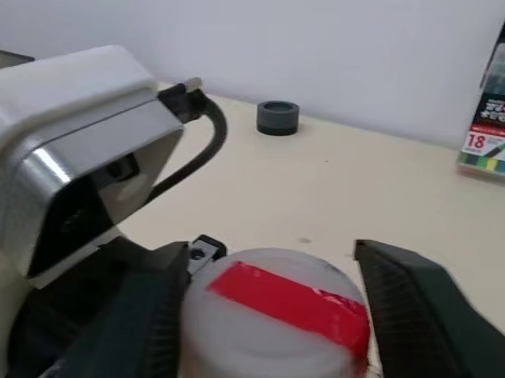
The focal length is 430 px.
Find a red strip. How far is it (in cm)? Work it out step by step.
Position in the image: (333, 316)
Edges: (230, 267), (368, 341)
Span in the image = √((368 − 230)² + (341 − 267)²) = 157 px
Real span ≈ 3.3 cm
Distance = focal length × real span / span in the image = 430 × 3.3 / 157 = 9.0 cm
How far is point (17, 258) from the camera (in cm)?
10.2
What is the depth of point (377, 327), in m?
0.090
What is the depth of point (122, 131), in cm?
9.7
